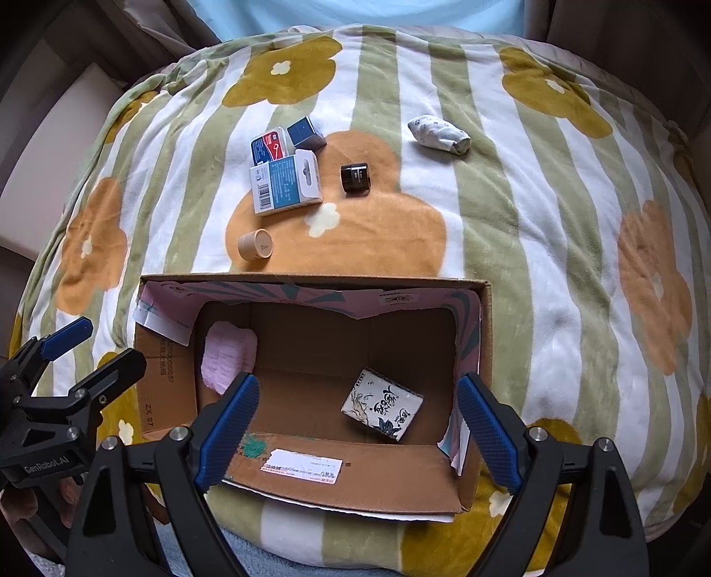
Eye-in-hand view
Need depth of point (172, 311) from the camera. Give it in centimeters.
22 centimeters
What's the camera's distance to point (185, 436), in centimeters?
7 centimeters
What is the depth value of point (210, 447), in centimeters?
7 centimeters
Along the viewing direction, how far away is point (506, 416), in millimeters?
77 millimeters
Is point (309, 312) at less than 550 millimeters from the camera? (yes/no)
yes
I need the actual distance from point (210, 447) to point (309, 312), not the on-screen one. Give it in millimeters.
179 millimeters
